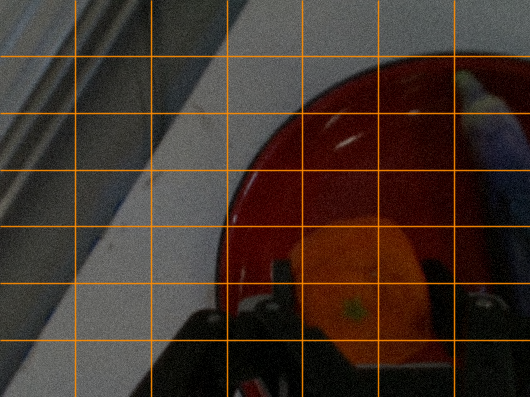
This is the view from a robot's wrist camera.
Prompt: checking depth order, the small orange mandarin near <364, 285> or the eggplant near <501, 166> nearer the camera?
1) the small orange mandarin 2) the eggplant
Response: 1) the small orange mandarin

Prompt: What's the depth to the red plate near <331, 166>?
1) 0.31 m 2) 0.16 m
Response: 1) 0.31 m

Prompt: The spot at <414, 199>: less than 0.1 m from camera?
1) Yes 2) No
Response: 2) No

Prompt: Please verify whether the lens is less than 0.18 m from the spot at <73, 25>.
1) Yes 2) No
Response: 2) No

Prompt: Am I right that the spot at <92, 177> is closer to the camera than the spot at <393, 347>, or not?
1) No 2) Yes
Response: 1) No

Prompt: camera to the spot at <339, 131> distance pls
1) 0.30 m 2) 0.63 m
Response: 1) 0.30 m

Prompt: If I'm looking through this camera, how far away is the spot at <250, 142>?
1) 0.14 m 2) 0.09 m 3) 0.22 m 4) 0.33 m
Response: 4) 0.33 m

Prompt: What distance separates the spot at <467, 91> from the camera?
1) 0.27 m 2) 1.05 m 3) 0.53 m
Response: 1) 0.27 m

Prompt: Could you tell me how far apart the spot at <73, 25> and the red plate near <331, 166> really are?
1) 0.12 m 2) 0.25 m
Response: 2) 0.25 m

